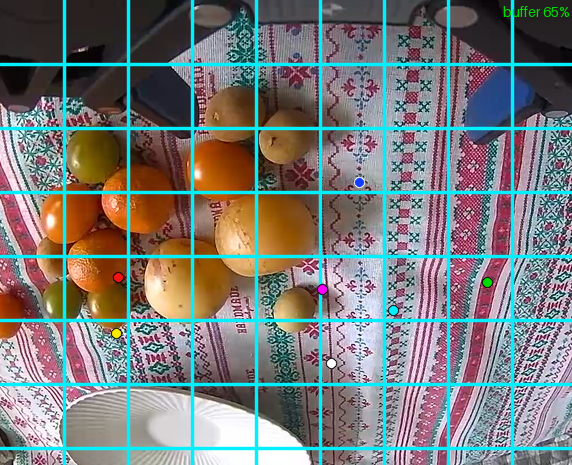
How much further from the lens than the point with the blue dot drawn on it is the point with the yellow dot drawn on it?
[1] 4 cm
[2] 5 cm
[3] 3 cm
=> 2
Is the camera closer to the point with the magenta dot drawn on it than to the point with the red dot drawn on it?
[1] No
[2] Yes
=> 1
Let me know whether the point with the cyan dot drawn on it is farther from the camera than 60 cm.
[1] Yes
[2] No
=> 2
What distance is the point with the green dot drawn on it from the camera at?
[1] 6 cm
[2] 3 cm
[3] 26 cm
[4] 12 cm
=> 3
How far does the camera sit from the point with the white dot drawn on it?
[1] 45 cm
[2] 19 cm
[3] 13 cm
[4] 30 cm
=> 4
